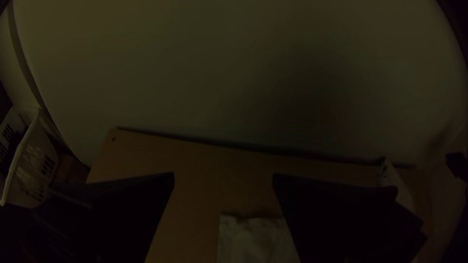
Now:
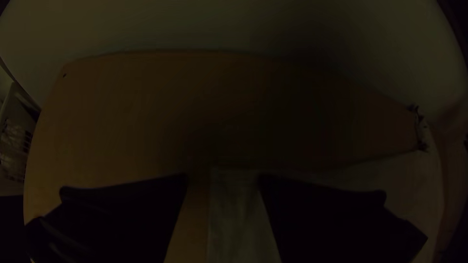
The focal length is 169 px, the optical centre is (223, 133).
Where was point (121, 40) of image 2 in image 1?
[161, 125]
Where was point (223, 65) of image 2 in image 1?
[228, 156]
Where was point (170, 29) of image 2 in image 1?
[197, 127]
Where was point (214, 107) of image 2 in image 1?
[223, 183]
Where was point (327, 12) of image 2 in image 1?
[295, 120]
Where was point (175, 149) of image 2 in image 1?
[203, 203]
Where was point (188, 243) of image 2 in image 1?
[208, 249]
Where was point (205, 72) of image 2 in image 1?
[218, 161]
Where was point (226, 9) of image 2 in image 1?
[233, 121]
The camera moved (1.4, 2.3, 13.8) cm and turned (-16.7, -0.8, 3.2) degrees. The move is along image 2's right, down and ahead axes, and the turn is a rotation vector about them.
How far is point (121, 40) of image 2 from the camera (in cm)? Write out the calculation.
Match in image 1: (161, 125)
Lens distortion: too large to triangulate
Estimated depth ≈ 16.6 cm
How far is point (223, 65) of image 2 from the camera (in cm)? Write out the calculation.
Match in image 1: (228, 156)
Lens distortion: too large to triangulate
Estimated depth ≈ 16.1 cm
